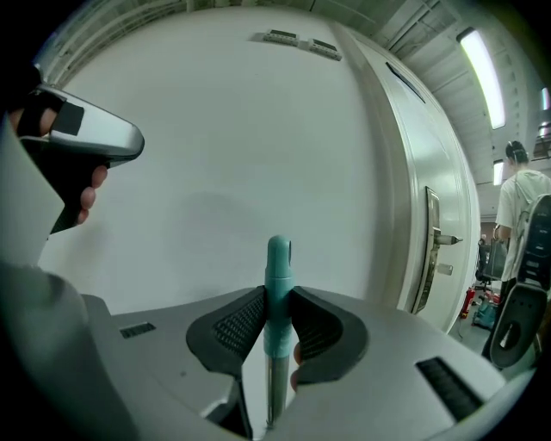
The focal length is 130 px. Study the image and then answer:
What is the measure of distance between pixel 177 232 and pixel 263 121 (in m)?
0.172

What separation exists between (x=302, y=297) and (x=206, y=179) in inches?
5.80

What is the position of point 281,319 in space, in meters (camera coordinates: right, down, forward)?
(0.004, 0.086, 0.097)

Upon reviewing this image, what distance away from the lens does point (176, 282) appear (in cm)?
12.1

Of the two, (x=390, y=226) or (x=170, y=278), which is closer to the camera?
(x=170, y=278)

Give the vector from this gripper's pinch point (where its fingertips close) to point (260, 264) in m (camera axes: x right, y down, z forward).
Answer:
(-0.012, -0.005, 0.032)

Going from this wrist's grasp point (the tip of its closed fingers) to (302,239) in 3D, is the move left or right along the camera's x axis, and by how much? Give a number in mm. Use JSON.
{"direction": "right", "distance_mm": 36}

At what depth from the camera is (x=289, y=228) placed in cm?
14.5

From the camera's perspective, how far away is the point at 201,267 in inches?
4.99

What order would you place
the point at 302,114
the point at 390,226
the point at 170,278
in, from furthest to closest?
the point at 390,226
the point at 302,114
the point at 170,278

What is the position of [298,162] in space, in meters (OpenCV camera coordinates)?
(0.026, -0.072, 0.150)

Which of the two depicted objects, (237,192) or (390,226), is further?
(390,226)

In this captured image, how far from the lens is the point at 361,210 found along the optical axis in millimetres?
165

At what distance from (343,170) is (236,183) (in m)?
0.140

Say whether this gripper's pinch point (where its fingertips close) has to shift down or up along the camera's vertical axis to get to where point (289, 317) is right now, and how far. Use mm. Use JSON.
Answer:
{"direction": "down", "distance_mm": 30}

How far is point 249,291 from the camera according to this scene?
0.307ft

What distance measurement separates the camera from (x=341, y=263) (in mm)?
156

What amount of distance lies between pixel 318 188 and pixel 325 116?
0.122 meters

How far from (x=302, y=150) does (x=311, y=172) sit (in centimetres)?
3.2

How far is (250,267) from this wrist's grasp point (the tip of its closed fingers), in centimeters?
3.7

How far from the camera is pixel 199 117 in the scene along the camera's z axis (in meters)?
0.129

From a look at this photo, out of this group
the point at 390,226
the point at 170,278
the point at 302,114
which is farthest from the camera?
the point at 390,226

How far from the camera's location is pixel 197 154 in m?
0.128

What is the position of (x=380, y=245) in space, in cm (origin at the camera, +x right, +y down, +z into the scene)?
(16.2, 3.7, 17.0)

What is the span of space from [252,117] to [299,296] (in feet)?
0.671

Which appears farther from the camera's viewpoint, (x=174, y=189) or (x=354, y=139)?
(x=354, y=139)

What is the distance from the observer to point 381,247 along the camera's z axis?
0.171 m
